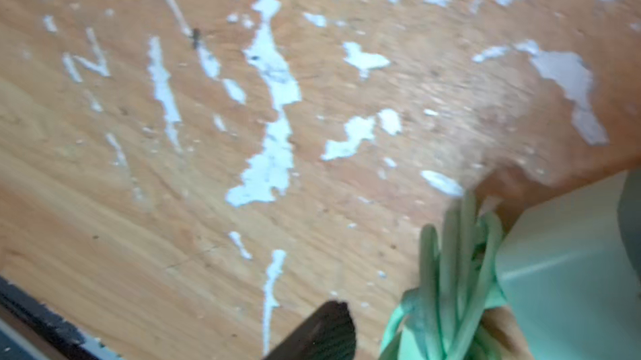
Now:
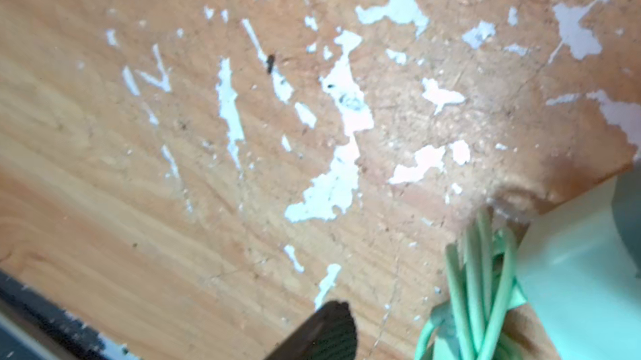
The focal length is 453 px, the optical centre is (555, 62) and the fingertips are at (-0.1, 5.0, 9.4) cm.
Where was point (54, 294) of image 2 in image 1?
[33, 289]
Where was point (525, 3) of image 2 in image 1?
out of view
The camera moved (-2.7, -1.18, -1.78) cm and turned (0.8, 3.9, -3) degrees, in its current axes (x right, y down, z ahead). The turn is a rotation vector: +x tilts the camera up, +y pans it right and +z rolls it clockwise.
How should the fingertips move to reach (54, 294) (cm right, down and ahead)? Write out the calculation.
Same point in image 1: (33, 289)
Lens distortion: small
Corrected for the turn = (33, 289) rotated by (-0.8, -3.9, 3) degrees = (-62, 286)
Disparity in x = -62 - 54 = -116 px
Pixels from centre = -62 - 555 = -617 px
Depth = (focal length * move right - pixels from centre * move ahead) / disparity = (453 * (-2.7) - (-617) * (-1.78)) / (-116) = (-1223.1 - 1098.26) / (-116) = -2321.36 / (-116) = 20.0 cm
Right of the camera ≈ -22.2 cm
Down from the camera ≈ 9.6 cm
From the fingertips = (right, down, depth) - fingertips = (-22.2, 9.6, 20.0) - (-0.1, 5.0, 9.4) = (-22.1, 4.6, 10.6) cm
Would closing now pinch that exact spot? no
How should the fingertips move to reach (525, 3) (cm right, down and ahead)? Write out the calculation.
Same point in image 1: out of view, so can't triangulate
Estimated depth ≈ 13.2 cm
Right of the camera = (x - centre x) * depth / focal length = (525 - 555) * 13.2 / 453 = -0.9 cm
Down from the camera = (y - centre y) * depth / focal length = (3 - 62) * 13.2 / 453 = -1.7 cm
From the fingertips = (right, down, depth) - fingertips = (-0.9, -1.7, 13.2) - (-0.1, 5.0, 9.4) = (-0.8, -6.7, 3.8) cm
Would closing now pinch that exact spot? no
